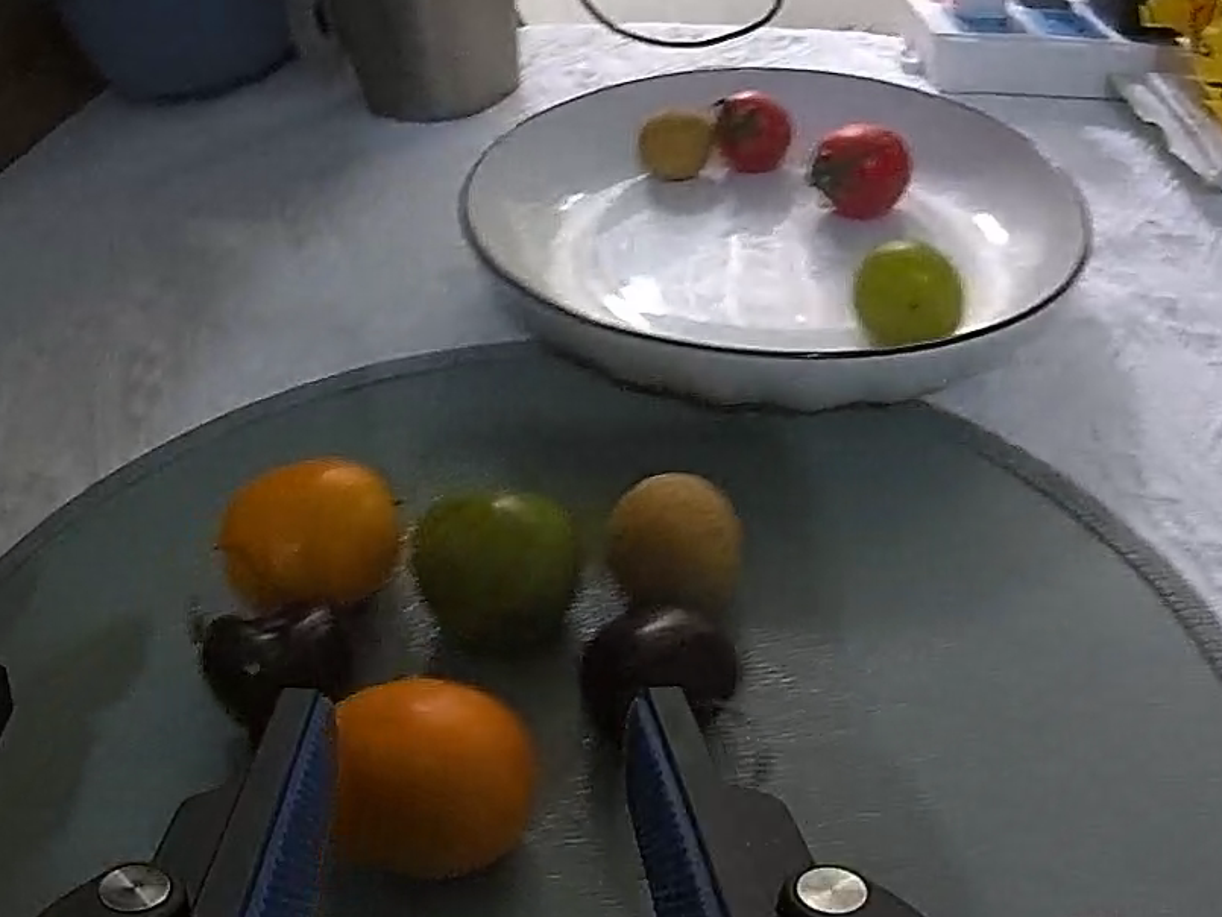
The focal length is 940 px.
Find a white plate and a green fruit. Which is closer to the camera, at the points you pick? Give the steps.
White plate: pixel (570, 266), depth ~ 26.5 cm
Green fruit: pixel (495, 567), depth ~ 16.8 cm
Depths: 16.8 < 26.5
Closer: green fruit
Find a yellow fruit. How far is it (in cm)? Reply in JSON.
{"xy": [676, 143], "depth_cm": 28.5}
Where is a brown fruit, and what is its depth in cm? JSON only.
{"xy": [676, 541], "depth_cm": 16.8}
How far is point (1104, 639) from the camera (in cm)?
15.4
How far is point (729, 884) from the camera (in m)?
0.08
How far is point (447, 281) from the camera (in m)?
0.28
